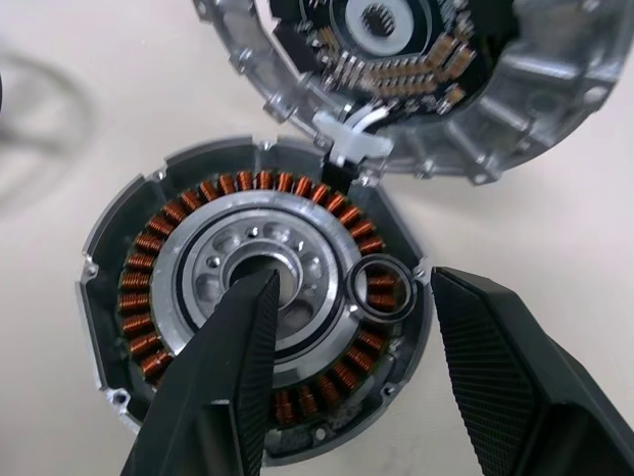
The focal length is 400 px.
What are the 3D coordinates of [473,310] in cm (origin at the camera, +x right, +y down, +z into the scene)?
(3.1, 1.4, 8.1)

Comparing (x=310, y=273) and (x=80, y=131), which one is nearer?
(x=310, y=273)

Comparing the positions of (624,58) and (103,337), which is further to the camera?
(103,337)

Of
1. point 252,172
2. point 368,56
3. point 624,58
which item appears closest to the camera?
point 624,58

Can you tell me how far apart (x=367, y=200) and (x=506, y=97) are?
0.175ft

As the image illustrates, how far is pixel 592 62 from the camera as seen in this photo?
0.227ft

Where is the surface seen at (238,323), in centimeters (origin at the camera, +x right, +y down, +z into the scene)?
(-1.6, 1.7, 8.1)

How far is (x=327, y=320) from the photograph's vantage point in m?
0.109

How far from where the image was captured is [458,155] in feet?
0.339

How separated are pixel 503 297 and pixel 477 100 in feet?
0.138

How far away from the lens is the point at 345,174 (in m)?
0.128

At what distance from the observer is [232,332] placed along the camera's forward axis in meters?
0.077

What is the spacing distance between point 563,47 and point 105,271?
11.3 centimetres

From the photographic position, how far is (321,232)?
4.76 inches

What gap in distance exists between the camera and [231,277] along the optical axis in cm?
11.4

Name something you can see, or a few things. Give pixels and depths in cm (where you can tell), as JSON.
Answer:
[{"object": "motor housing", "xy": [315, 358], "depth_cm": 10.4}, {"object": "lid", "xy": [417, 78], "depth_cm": 9.5}, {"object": "small dark ring", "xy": [380, 287]}]

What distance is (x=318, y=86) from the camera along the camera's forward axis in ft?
0.362

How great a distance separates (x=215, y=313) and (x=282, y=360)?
0.085 feet
